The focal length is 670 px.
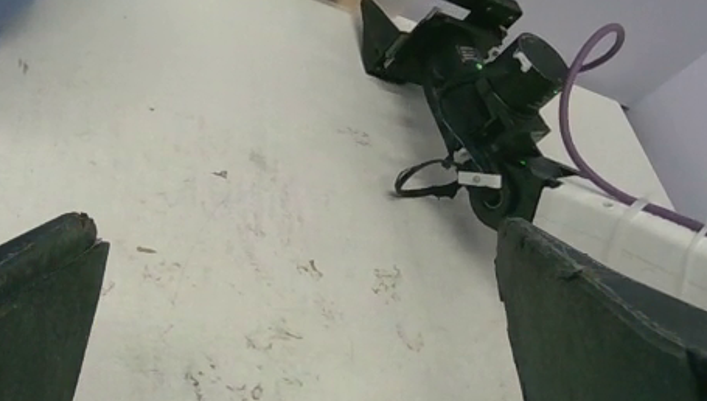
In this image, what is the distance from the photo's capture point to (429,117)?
68.7cm

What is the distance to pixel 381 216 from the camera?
0.568 metres

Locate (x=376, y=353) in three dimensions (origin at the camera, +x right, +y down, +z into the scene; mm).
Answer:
(16, 108, 488)

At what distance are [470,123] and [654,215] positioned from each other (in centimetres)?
15.8

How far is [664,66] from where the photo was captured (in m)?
0.959

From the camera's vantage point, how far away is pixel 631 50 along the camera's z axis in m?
0.919

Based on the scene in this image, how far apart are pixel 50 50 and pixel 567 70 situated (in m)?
0.401

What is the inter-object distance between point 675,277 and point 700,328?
41.9 centimetres

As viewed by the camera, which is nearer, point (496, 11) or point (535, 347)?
point (535, 347)

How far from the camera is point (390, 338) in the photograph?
0.503 m

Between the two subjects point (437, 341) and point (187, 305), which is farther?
point (437, 341)

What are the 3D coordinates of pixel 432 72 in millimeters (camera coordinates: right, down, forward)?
(71, -117, 612)

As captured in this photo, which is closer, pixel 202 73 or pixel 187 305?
pixel 187 305

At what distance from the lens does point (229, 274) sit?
45.1 centimetres

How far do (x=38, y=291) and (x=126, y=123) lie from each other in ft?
1.228

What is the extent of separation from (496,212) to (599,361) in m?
0.458

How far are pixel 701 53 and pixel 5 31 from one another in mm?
890

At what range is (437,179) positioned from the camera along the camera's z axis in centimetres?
63.7

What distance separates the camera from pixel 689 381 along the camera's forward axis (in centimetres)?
7.4

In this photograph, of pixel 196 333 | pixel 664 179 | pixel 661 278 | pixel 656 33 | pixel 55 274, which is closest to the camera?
pixel 55 274

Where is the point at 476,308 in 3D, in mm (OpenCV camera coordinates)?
(101, 89, 573)

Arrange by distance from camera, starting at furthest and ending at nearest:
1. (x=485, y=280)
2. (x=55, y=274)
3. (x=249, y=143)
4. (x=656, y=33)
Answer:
(x=656, y=33) > (x=485, y=280) > (x=249, y=143) > (x=55, y=274)

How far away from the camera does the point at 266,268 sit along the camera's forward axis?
0.471 meters
